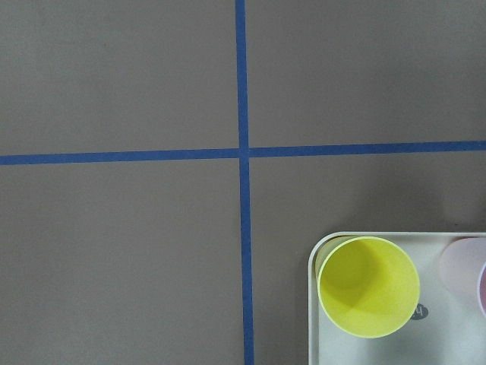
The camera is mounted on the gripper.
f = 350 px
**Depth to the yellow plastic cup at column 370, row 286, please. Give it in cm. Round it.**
33

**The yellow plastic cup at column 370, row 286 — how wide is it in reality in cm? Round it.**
9

